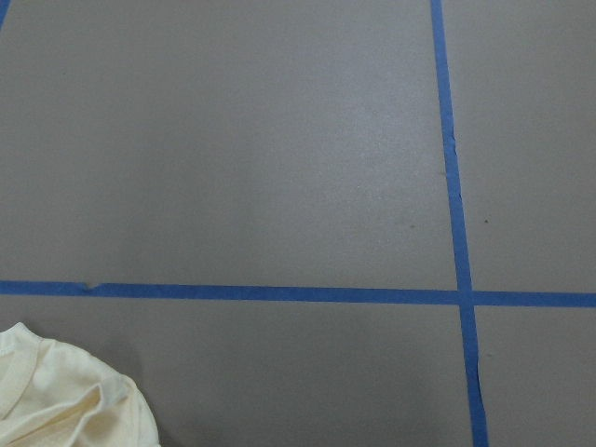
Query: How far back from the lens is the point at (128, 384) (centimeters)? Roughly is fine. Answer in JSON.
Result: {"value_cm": 28}
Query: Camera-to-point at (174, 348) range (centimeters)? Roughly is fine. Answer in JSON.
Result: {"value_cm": 29}
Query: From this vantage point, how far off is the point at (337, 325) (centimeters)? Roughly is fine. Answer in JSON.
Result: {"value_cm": 29}
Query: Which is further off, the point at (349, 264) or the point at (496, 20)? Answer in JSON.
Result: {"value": "point at (496, 20)"}
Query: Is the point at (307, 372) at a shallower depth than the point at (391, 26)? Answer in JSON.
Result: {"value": true}
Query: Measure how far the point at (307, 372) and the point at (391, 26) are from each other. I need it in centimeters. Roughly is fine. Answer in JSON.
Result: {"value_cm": 30}
